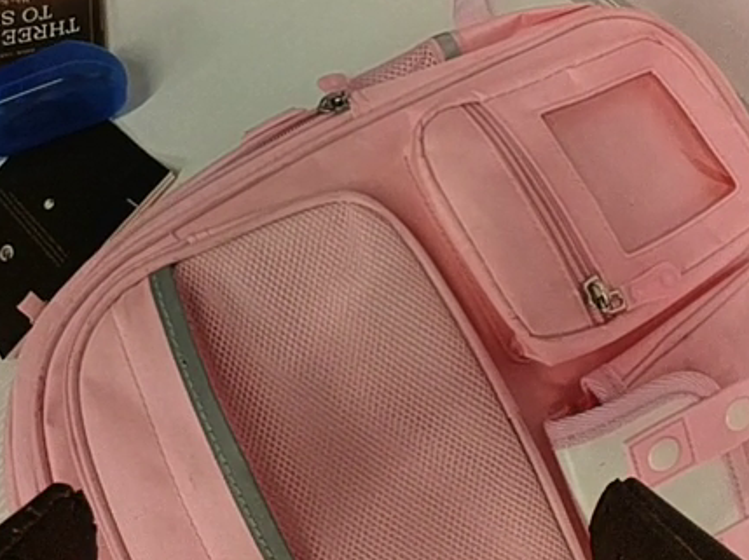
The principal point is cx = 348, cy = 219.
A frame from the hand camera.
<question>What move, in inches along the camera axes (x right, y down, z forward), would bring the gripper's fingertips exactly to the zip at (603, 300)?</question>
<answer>(3.5, -0.9, 4.3)</answer>
